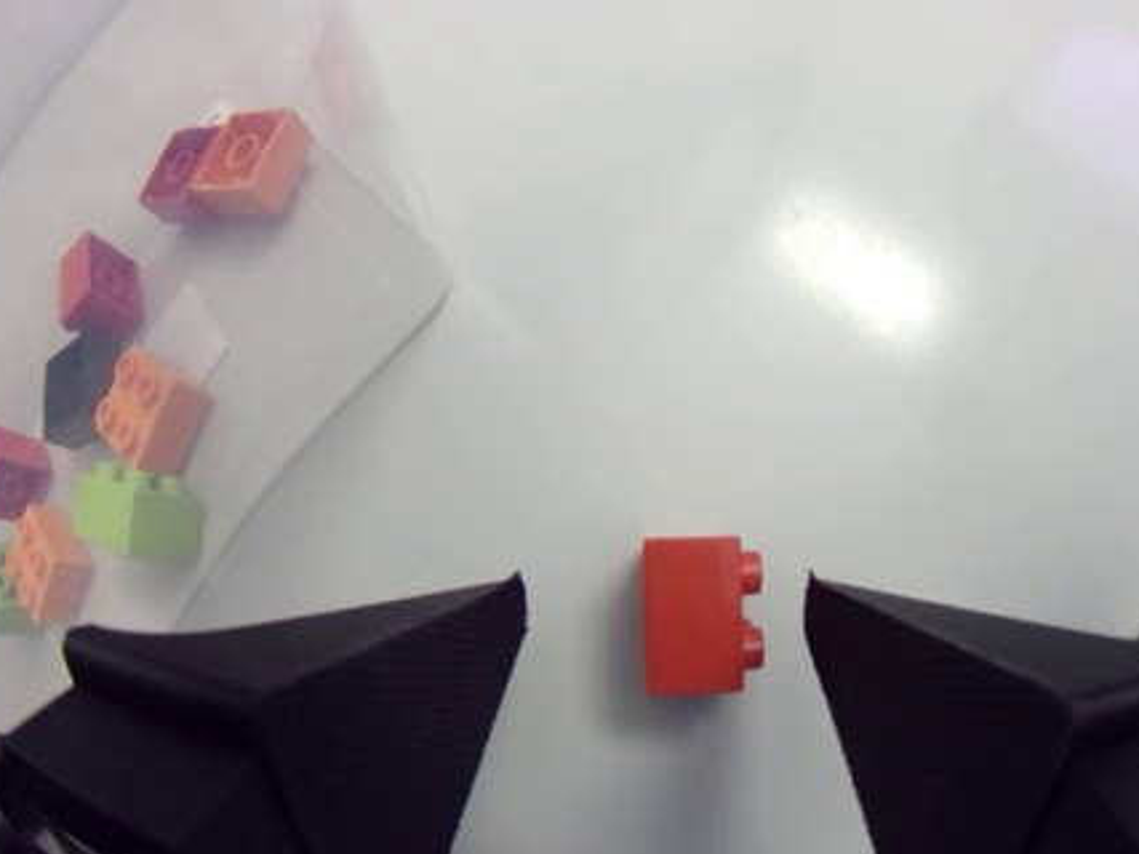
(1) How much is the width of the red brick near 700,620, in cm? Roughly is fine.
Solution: That'd be about 2 centimeters.
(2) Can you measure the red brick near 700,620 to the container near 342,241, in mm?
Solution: It comes to 151 millimeters.
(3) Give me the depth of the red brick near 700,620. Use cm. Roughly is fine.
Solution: Approximately 11 centimeters.
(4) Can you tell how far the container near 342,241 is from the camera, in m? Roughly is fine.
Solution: About 0.16 meters from the camera.
